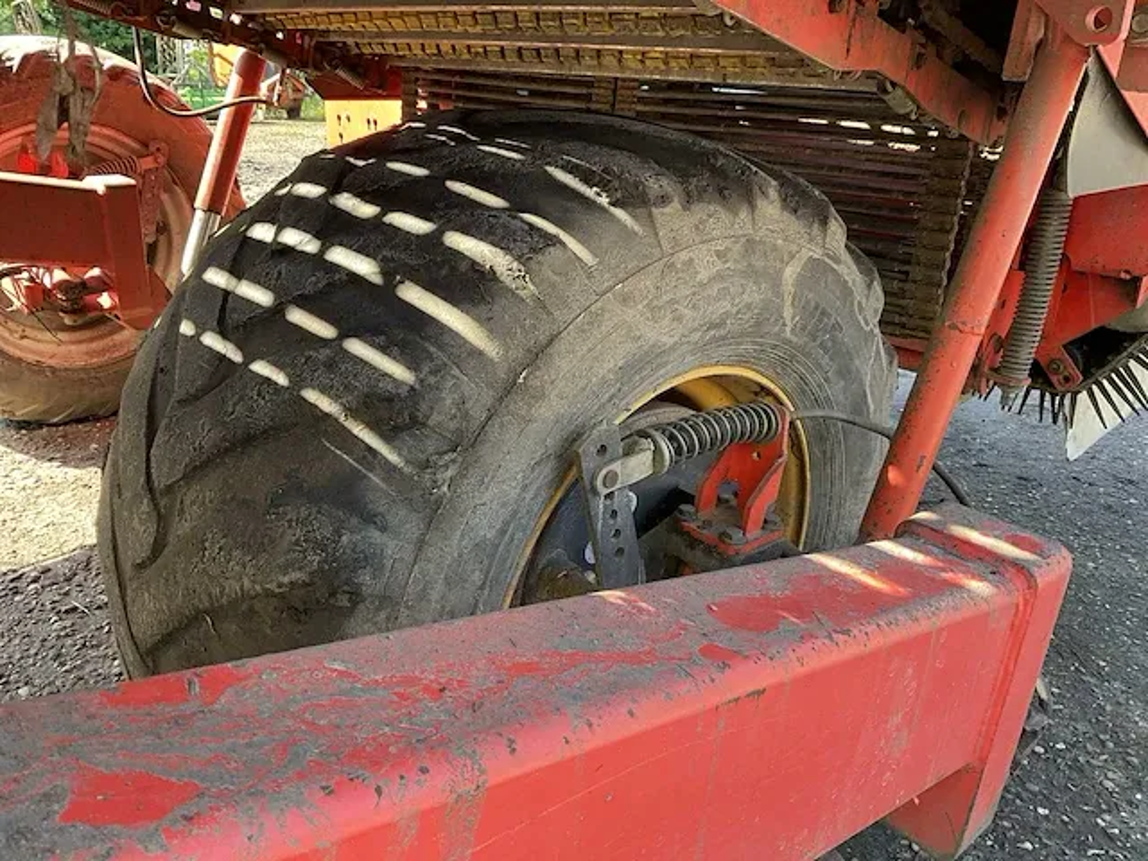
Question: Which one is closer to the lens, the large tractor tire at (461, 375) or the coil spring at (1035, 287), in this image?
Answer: large tractor tire

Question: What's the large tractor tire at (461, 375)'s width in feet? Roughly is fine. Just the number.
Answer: 2

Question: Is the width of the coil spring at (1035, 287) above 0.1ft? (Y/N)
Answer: Y

